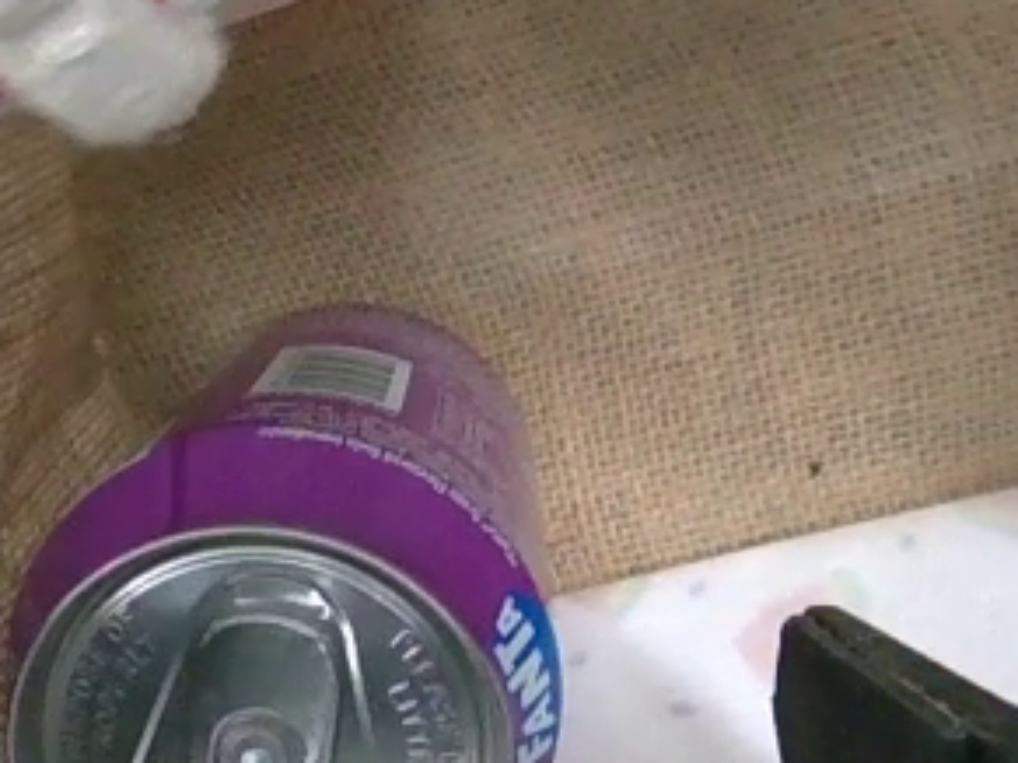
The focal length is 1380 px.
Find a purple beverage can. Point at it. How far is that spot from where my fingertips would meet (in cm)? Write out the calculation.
Where the fingertips would meet: pixel (392, 611), depth ≈ 14.9 cm
Purple beverage can: pixel (292, 684), depth ≈ 14.6 cm
Ahead = object depth - fingertip depth = 14.6 - 14.9 = -0.3 cm
Right of the fingertips ≈ -1.1 cm
Down from the fingertips ≈ 0.7 cm
Straight-line distance = sqrt(ahead^2 + right^2 + down^2) = sqrt((-0.3)^2 + (-1.1)^2 + 0.7^2) = 1.3 cm
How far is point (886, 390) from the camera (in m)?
0.246
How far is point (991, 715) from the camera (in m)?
0.106
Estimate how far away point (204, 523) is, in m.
0.145
